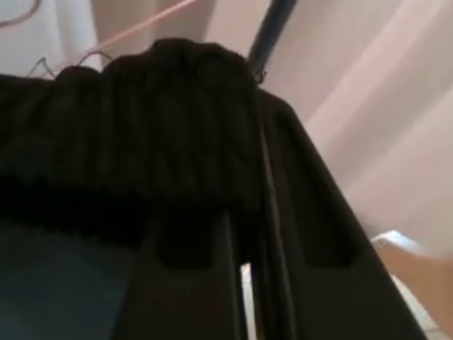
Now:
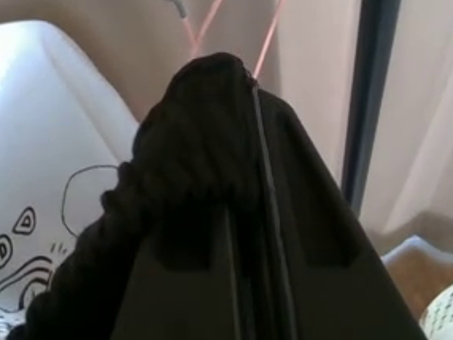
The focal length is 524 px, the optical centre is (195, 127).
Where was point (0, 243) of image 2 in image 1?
out of view
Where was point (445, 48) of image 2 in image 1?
[355, 32]
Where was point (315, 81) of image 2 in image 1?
[245, 18]
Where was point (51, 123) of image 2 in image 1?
out of view
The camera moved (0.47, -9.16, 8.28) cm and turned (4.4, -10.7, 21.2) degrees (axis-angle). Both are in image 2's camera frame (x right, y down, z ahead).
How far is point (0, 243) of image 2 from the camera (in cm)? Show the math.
In image 1: out of view, so can't triangulate
Depth by eye: about 53.3 cm
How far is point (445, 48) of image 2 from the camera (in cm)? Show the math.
In image 1: (355, 32)
Lens distortion: small
Corrected for the turn = (355, 32) rotated by (-4.4, 10.7, -21.2) degrees = (422, -6)
Disparity in y = -6 - 48 = -54 px
Pixels from centre = -6 - 127 = -133 px
Depth = (focal length * move down - pixels from centre * move ahead) / disparity = (524 * (-9.16) - (-133) * 8.28) / (-54) = (-4799.84 - (-1101.24)) / (-54) = -3698.6 / (-54) = 68.5 cm
